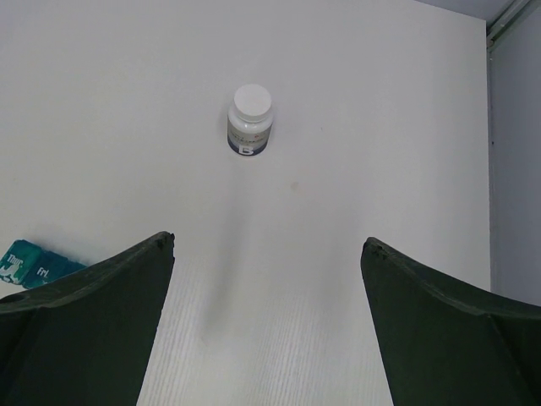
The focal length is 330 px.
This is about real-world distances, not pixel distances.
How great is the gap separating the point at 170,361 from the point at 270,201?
20.1 centimetres

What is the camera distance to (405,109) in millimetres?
467

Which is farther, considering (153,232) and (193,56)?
(193,56)

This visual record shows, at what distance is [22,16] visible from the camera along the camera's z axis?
1.415 ft

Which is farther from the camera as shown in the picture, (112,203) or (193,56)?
(193,56)

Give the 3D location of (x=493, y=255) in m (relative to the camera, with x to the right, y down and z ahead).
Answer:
(0.291, 0.070, 0.431)

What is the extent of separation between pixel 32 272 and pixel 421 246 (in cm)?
42.4

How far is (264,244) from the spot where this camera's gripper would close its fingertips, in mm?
232

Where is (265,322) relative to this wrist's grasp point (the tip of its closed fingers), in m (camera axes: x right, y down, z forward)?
(-0.004, 0.110, 0.204)

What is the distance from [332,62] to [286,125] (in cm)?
13.1

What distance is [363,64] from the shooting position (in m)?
0.48

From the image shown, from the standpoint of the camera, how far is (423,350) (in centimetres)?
8.8

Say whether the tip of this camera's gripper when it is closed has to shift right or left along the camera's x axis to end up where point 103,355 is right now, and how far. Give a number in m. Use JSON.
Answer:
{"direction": "left", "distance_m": 0.043}

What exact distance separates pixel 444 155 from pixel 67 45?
0.52 m

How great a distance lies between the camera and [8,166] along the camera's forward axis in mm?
368

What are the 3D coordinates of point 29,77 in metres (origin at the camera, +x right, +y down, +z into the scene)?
(-0.300, -0.155, 0.405)

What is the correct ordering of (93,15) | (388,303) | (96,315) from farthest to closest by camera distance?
(93,15), (388,303), (96,315)

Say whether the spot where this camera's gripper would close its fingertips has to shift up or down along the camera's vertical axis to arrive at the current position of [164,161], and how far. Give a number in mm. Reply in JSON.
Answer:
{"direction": "up", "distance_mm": 67}

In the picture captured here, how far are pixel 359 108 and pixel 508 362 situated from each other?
1.431ft

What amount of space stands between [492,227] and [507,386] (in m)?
0.46

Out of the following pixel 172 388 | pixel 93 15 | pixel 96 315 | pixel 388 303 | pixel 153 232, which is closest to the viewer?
pixel 96 315

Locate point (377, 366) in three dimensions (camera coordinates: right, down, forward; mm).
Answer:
(114, 177, 355)

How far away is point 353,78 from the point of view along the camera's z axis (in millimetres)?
472

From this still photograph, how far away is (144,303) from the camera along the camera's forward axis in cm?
11.7

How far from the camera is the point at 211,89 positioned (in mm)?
433

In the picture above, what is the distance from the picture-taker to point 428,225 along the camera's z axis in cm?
41.5
